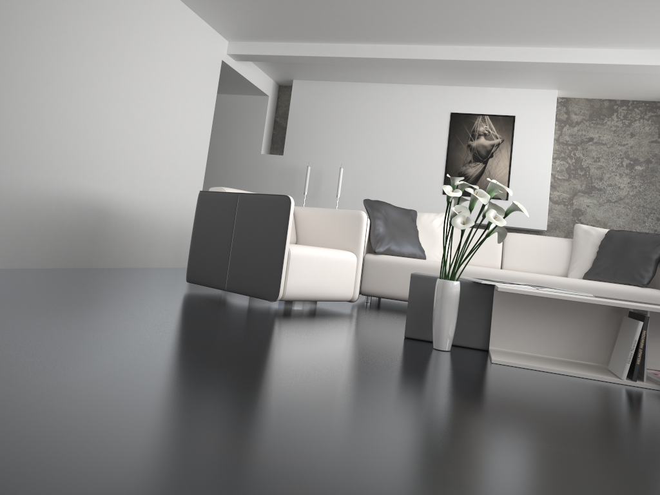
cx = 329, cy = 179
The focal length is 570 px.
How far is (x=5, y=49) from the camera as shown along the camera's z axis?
3.52m

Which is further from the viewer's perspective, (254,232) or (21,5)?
(21,5)

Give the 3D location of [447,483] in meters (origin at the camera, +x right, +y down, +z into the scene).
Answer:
(0.21, 0.55, 1.03)

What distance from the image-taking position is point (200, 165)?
5.95 meters

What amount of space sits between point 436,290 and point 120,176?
311cm

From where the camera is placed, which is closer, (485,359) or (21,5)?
(485,359)

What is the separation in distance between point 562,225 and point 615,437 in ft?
18.0

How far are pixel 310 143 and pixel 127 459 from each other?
6.39m

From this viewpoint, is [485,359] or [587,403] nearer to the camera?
[587,403]

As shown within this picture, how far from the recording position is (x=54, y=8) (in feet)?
12.7

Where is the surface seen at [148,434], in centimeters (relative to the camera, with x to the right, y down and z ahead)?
(-35, 49, 109)

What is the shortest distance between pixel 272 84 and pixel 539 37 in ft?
11.9

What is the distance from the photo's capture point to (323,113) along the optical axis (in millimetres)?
7295

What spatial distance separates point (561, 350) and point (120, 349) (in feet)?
6.22

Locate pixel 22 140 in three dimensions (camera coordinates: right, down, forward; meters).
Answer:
(-2.01, -0.26, 3.71)

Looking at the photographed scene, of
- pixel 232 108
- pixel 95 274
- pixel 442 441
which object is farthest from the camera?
pixel 232 108

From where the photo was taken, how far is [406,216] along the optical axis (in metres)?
4.74

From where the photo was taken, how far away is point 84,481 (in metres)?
0.86

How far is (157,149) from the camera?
518 cm

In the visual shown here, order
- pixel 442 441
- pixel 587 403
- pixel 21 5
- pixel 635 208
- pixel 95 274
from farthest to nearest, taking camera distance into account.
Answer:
pixel 635 208
pixel 95 274
pixel 21 5
pixel 587 403
pixel 442 441

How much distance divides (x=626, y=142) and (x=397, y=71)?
2756mm

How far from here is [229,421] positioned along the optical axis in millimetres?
1223

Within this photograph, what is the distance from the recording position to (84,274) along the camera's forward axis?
12.9 ft
